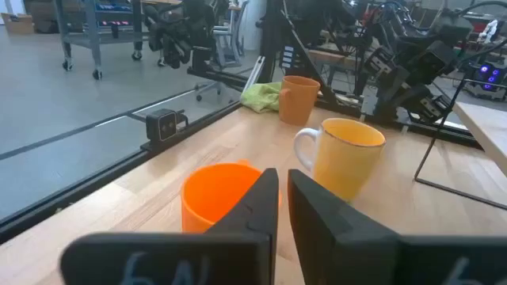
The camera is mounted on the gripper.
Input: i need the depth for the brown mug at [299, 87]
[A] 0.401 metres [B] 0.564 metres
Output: [B] 0.564 metres
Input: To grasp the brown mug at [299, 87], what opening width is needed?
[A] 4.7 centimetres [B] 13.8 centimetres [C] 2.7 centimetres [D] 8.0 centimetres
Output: [D] 8.0 centimetres
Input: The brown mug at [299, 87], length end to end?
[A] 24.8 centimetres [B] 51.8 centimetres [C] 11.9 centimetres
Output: [C] 11.9 centimetres
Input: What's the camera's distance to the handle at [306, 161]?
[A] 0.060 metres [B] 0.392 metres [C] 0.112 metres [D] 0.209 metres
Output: [B] 0.392 metres
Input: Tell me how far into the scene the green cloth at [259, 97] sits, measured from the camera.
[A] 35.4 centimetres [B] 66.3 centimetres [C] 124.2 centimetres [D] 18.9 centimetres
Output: [B] 66.3 centimetres
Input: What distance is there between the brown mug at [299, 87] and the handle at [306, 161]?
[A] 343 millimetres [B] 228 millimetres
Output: [B] 228 millimetres
